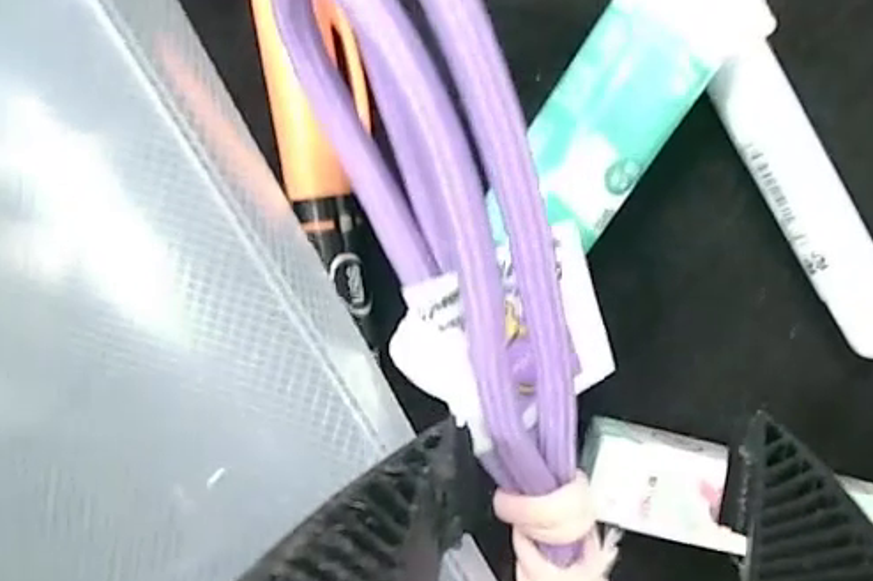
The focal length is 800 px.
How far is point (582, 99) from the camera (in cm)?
13.4
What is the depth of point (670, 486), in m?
0.147
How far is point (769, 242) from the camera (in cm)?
15.5
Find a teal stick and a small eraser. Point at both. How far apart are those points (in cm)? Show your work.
Teal stick: pixel (630, 98), depth ~ 13.3 cm
Small eraser: pixel (663, 486), depth ~ 14.7 cm
Difference in the image plane ~ 6.7 cm
Depth difference = 14.7 - 13.3 = 1.4 cm
Total distance = sqrt(difference in the image plane**2 + depth difference**2) = sqrt(6.7**2 + 1.4**2) = 6.8 cm
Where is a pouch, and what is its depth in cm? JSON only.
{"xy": [122, 389], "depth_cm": 14.4}
